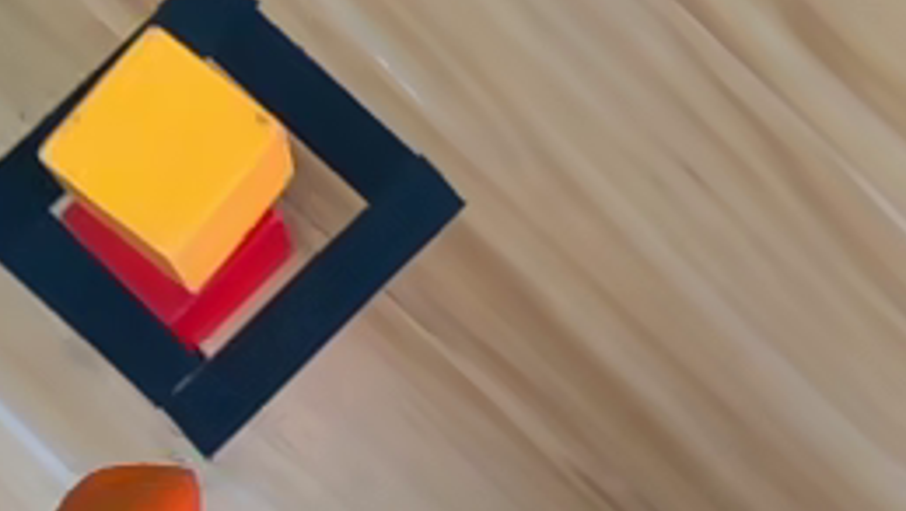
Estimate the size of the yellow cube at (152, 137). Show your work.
Actual size ~ 4.6 cm
Endpoints: (93, 88), (255, 222)
Size in pixels = sqrt((255 - 93)**2 + (222 - 88)**2) = 210 px
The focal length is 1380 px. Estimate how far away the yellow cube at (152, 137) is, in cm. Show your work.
Distance = focal length * actual size / size in pixels = 1380 * 4.6 / 210 = 30.2 cm
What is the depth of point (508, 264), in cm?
39.1
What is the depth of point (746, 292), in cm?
39.6
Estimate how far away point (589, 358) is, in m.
0.39
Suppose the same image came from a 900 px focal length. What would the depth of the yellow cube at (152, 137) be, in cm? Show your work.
Distance = focal length * actual size / size in pixels = 900 * 4.6 / 210 = 19.7 cm
